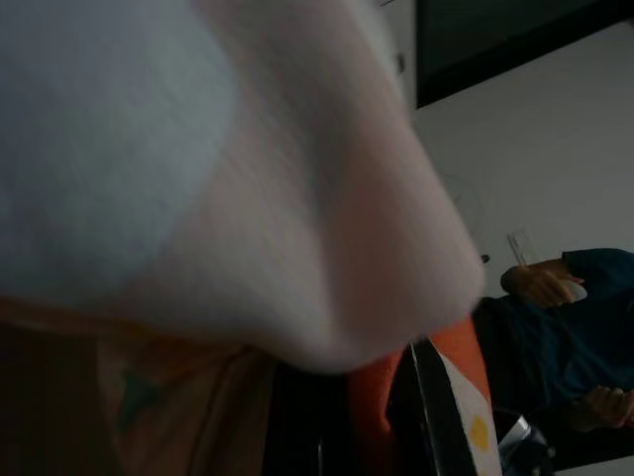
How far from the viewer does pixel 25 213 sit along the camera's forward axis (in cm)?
7.3

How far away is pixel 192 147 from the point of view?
0.07 meters

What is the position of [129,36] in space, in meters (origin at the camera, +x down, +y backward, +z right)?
(-0.036, -0.074, -0.035)

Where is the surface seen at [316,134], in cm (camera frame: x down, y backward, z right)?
(-1.6, -6.3, 0.0)

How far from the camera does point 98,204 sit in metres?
0.07

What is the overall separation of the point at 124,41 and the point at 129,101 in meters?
0.01

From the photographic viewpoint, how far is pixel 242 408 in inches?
3.34

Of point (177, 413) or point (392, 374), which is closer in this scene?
point (392, 374)

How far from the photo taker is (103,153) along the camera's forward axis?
0.240 feet

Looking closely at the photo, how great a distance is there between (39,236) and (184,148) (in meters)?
0.03

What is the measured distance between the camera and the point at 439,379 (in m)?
0.07

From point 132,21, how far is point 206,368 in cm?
6.9

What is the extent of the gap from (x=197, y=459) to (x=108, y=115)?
79mm

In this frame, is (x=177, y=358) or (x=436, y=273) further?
(x=177, y=358)

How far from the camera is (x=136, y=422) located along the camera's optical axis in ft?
0.32

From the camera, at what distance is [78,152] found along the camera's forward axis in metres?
0.07

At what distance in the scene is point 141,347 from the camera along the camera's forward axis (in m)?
0.09

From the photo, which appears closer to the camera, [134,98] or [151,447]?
[134,98]

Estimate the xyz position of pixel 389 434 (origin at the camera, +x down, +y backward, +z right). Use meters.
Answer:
(0.032, -0.064, 0.012)
